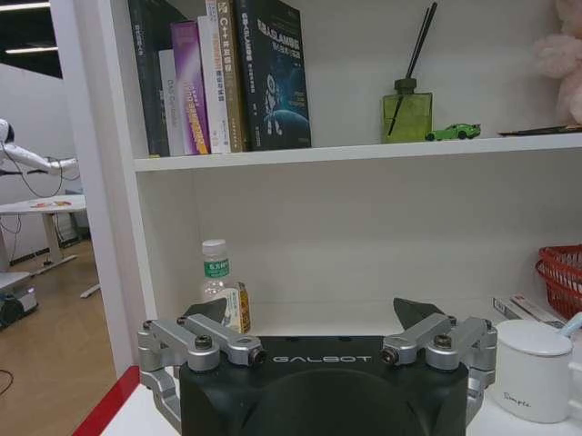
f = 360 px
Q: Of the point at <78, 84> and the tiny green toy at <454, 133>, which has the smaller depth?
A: The tiny green toy at <454, 133>
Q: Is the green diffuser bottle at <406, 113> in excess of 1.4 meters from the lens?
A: No
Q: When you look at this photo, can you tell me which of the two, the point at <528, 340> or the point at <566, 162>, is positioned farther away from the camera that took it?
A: The point at <566, 162>
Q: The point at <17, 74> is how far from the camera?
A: 3.325 meters
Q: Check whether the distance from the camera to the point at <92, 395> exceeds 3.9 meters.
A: No
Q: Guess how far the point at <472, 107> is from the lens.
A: 0.665 meters
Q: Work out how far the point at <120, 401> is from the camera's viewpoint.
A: 0.680 meters
